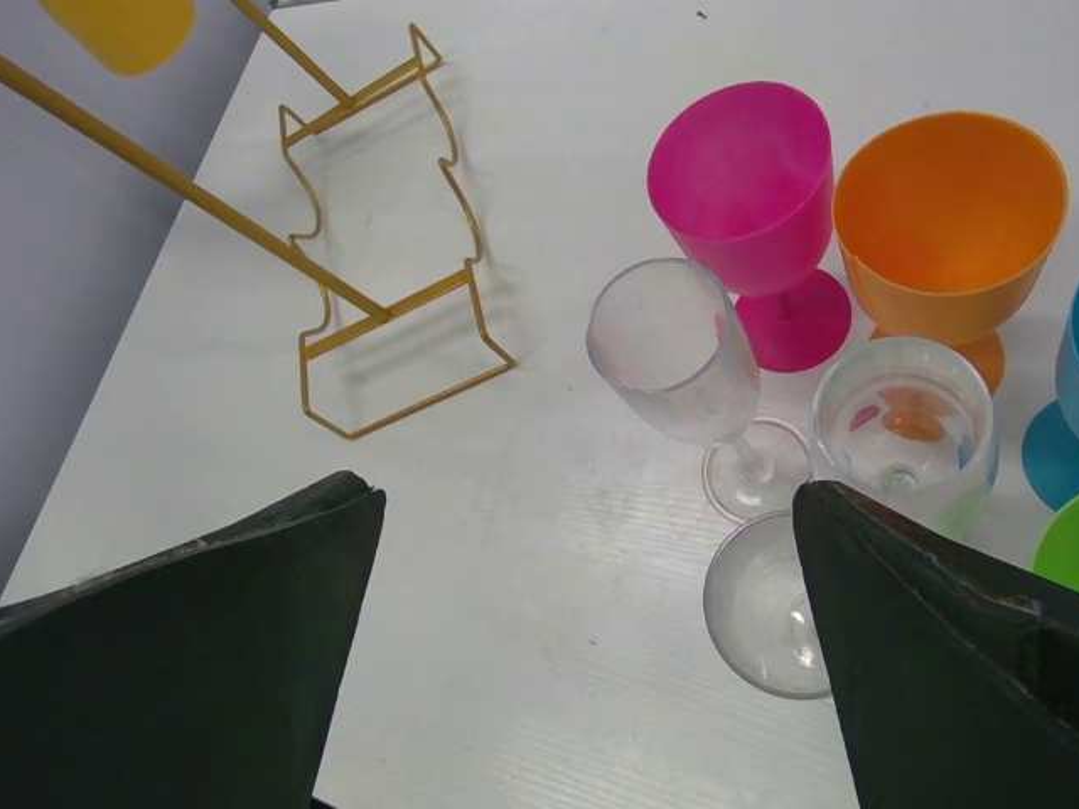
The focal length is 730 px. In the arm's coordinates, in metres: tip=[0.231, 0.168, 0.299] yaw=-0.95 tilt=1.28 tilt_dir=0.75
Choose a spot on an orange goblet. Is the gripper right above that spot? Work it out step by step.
Orange goblet: pixel (951, 189)
Spot straight below the gripper: (792, 617)
Gap right in the image ≈ 0.103 m
Gap up in the image ≈ 0.166 m
Image right, in the arm's axes = (cos(yaw), sin(yaw)) = (cos(-0.95), sin(-0.95)) = (0.582, -0.813)
Image up, in the arm's axes = (-sin(yaw), cos(yaw)) = (0.813, 0.582)
Move = gap right · image right + gap up · image up = 0.103 · (0.582, -0.813) + 0.166 · (0.813, 0.582) = (0.195, 0.013) m
Target = tip + move = (0.231, 0.168) + (0.195, 0.013) = (0.426, 0.181) m
Length of the move = √(0.195² + 0.013²) = 0.195 m
Lined up (within 0.02 m)? 0.195 ≥ 0.02, so no
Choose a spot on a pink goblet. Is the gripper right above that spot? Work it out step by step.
Pink goblet: pixel (742, 164)
Spot straight below the gripper: (792, 617)
Gap right in the image ≈ 0.012 m (measured in the arm's xy plane; from this camera angle, the point appears left of the landing spot)
Gap up in the image ≈ 0.211 m
Image right, in the arm's axes = (cos(yaw), sin(yaw)) = (cos(-0.95), sin(-0.95)) = (0.582, -0.813)
Image up, in the arm's axes = (-sin(yaw), cos(yaw)) = (0.813, 0.582)
Move = gap right · image right + gap up · image up = 0.012 · (0.582, -0.813) + 0.211 · (0.813, 0.582) = (0.179, 0.113) m
Target = tip + move = (0.231, 0.168) + (0.179, 0.113) = (0.410, 0.281) m
Length of the move = √(0.179² + 0.113²) = 0.212 m
Lined up (within 0.02 m)? 0.212 ≥ 0.02, so no
